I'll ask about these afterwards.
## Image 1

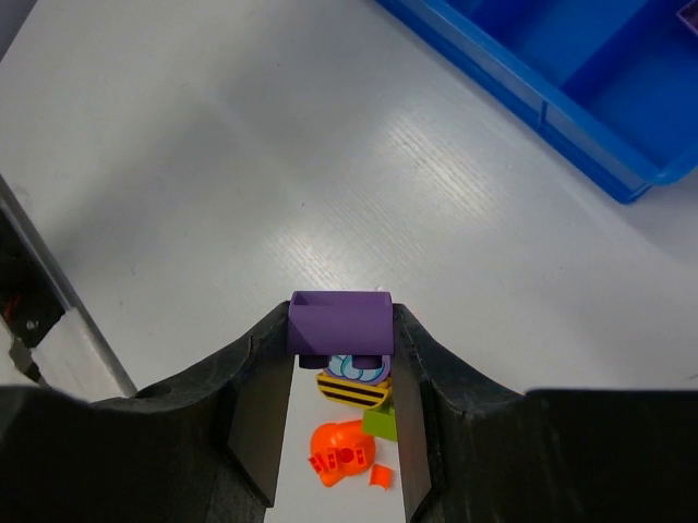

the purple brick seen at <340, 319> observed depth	0.12 metres
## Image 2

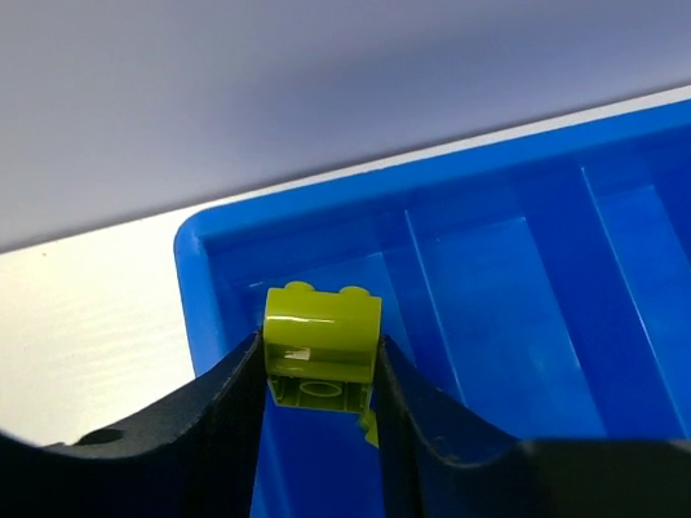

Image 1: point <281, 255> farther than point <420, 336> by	0.30 metres
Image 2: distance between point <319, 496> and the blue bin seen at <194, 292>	0.12 metres
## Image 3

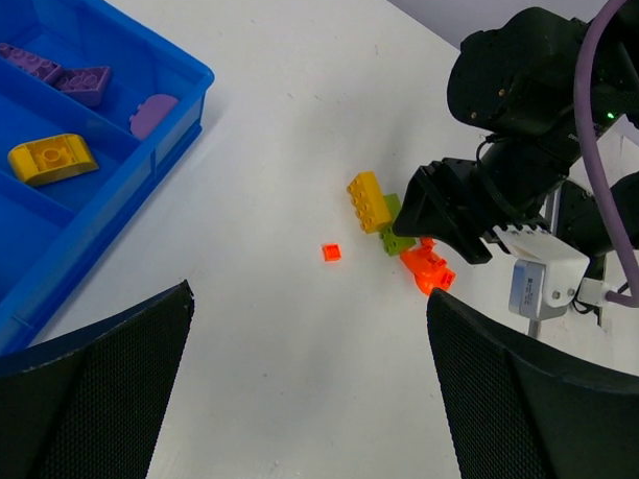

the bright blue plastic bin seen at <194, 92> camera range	0.36 metres
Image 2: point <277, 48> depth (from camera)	0.19 metres
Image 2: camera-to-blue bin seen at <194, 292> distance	0.18 metres
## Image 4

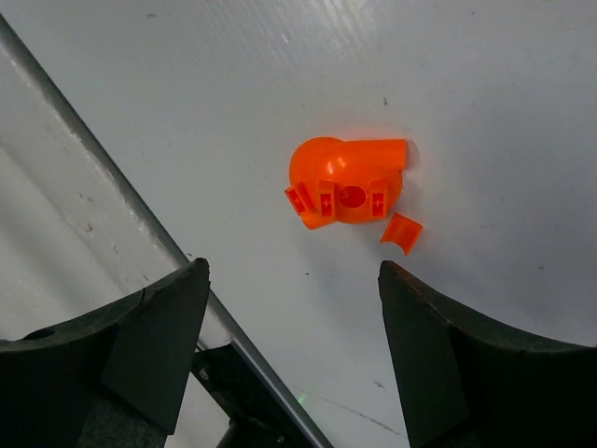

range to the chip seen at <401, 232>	0.19 metres
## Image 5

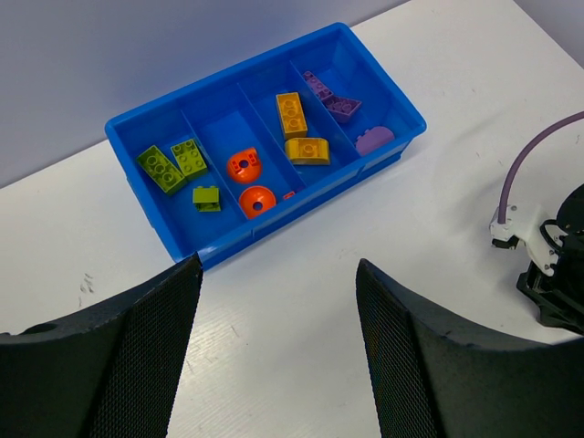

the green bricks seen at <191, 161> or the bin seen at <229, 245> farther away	the green bricks
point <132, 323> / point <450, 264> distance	0.47 metres
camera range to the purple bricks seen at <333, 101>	0.53 metres
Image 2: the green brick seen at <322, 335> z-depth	0.14 metres
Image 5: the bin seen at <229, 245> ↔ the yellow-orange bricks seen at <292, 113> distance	0.22 metres
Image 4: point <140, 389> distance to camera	0.09 metres
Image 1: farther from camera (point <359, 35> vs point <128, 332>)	point <128, 332>
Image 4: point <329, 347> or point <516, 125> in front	point <516, 125>
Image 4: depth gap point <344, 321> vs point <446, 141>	0.08 metres
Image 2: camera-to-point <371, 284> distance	0.26 metres
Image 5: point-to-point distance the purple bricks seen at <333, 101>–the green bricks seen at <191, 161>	0.22 metres
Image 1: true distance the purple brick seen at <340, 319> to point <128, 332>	0.44 metres
